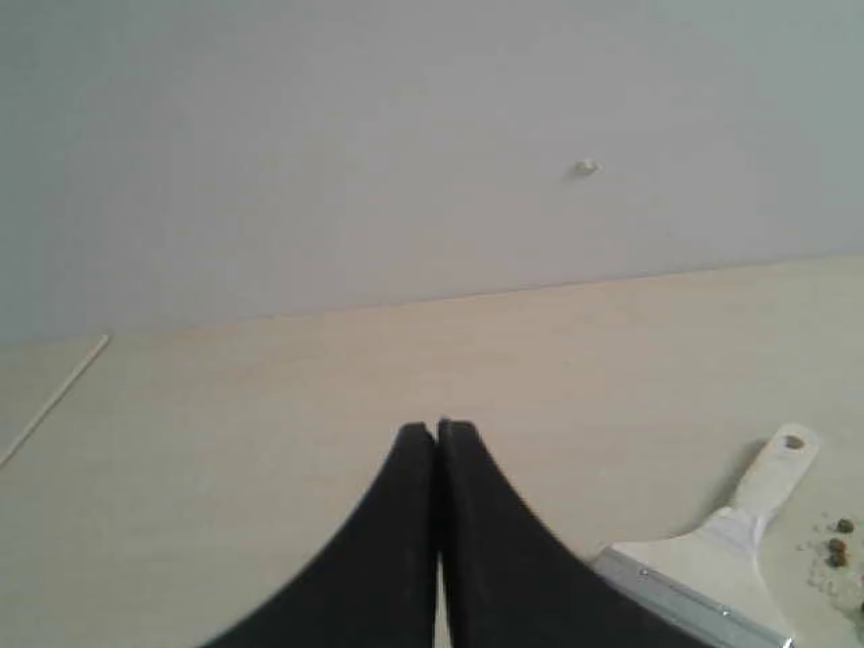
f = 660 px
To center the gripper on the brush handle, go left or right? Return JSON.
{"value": "right"}
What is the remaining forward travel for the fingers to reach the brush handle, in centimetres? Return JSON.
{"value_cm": 24.0}
